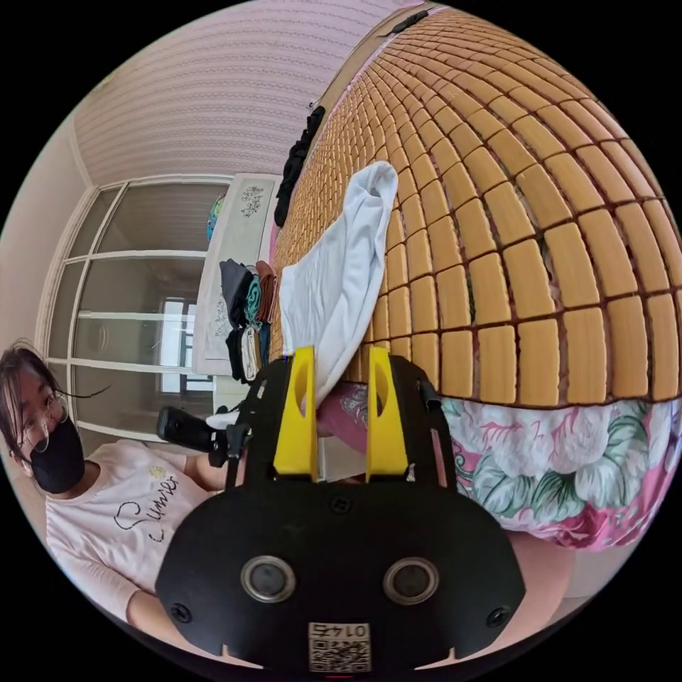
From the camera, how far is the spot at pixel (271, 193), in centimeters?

The depth is 132.6 cm.

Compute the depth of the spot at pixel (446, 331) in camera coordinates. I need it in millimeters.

The depth is 102 mm.

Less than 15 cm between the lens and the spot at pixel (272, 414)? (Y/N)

Y.

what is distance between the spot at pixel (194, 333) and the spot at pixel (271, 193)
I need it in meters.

Just about 1.280 m.

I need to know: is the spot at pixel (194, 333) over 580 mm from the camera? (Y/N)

Y.

